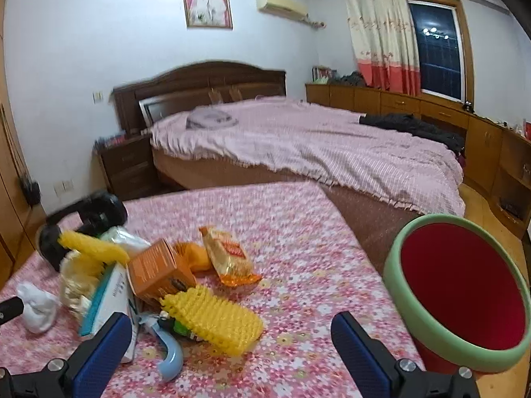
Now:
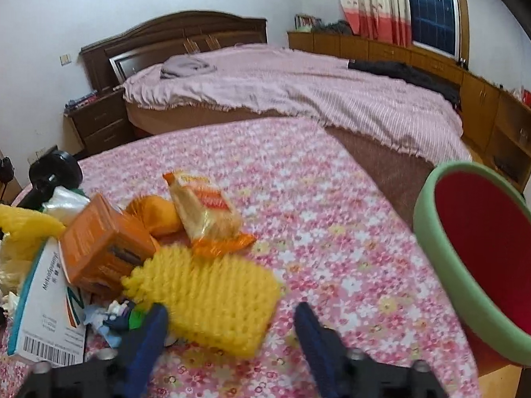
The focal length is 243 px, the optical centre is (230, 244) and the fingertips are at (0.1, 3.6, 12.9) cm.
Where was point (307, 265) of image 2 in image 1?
[295, 295]
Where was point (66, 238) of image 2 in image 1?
[134, 265]
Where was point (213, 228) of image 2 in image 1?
[233, 268]
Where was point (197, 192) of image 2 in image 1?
[223, 243]
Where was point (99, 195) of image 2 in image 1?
[161, 239]
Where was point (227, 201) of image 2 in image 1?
[243, 251]
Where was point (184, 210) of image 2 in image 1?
[214, 255]
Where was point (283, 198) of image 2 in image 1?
[283, 250]
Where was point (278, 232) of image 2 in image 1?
[277, 274]
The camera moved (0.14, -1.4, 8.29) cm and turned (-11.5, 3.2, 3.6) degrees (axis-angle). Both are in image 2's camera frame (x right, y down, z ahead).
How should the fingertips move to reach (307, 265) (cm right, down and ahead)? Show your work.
In image 1: (295, 295)
Lens distortion: small
With the camera's turn undone = (295, 295) rotated by (11.5, -3.2, -3.6) degrees = (281, 242)
Parallax in x = 281 - 307 = -26 px
Pixels from centre = 281 - 230 = 51 px
Depth = (focal length * move right - pixels from centre * move ahead) / parallax = (243 * 0.14 - 51 * 8.29) / (-26) = (34.02 - 422.79) / (-26) = -388.77 / (-26) = 15.0 cm
Right of the camera ≈ 5.0 cm
Down from the camera ≈ 1.3 cm
From the fingertips = (right, down, depth) - fingertips = (5.0, 1.3, 15.0) - (0.1, 3.6, 12.9) = (4.9, -2.3, 2.1) cm
Between the fingers? no
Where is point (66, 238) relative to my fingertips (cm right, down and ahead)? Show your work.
In image 1: (134, 265)
Lens distortion: too large to triangulate
Depth ≈ 13.5 cm
Right of the camera ≈ -10.9 cm
Down from the camera ≈ -0.4 cm
From the fingertips = (right, down, depth) - fingertips = (-10.9, -0.4, 13.5) - (0.1, 3.6, 12.9) = (-11.0, -4.0, 0.6) cm
Between the fingers? no
